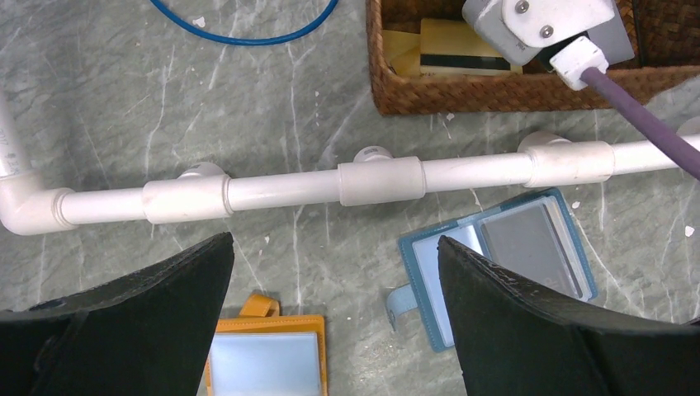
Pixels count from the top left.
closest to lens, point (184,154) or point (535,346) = point (535,346)
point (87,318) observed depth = 67 mm
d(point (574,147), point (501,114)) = 81 mm
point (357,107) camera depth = 338 mm
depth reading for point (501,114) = 337 mm
